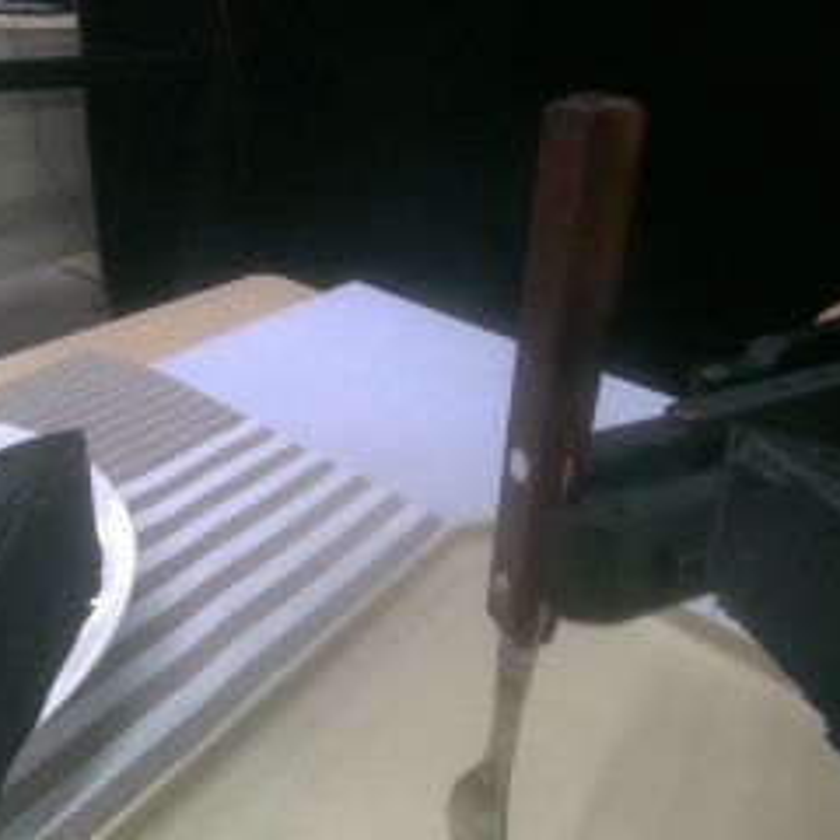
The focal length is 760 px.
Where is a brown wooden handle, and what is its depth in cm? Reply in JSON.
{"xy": [593, 120], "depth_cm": 10.6}
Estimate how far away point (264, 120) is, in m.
1.25
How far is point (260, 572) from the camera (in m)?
0.34
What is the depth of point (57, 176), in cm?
164.1
